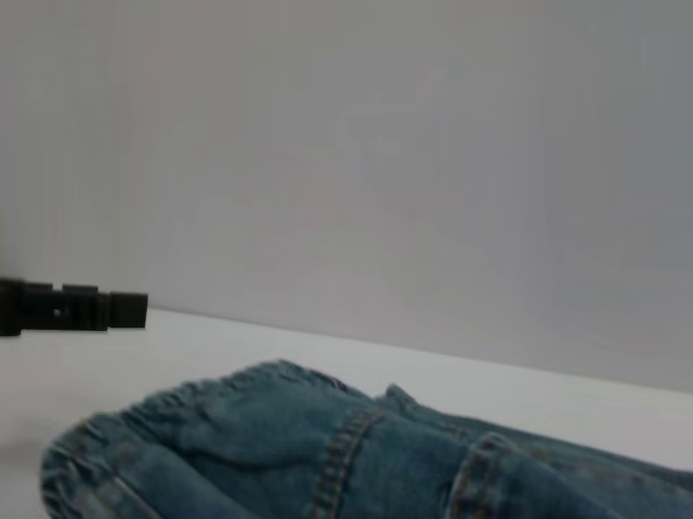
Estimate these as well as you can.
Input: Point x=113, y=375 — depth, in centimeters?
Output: Somewhere near 48.3 centimeters.
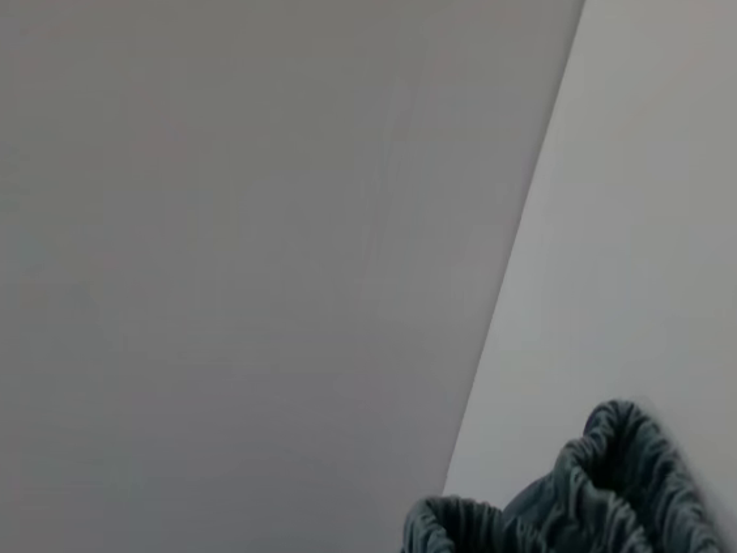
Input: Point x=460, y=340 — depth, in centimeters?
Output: Somewhere near 40.0 centimeters.
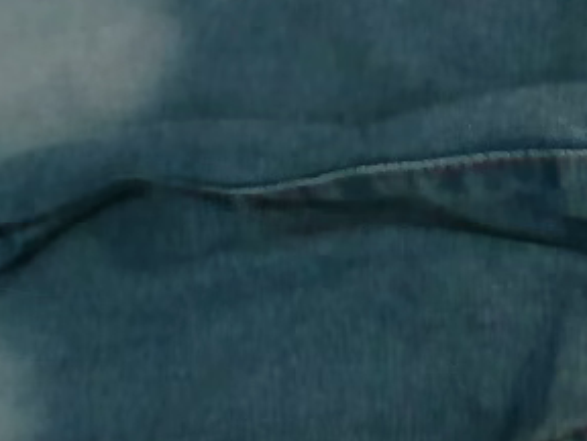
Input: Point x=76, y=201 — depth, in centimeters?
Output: Somewhere near 41.0 centimeters.
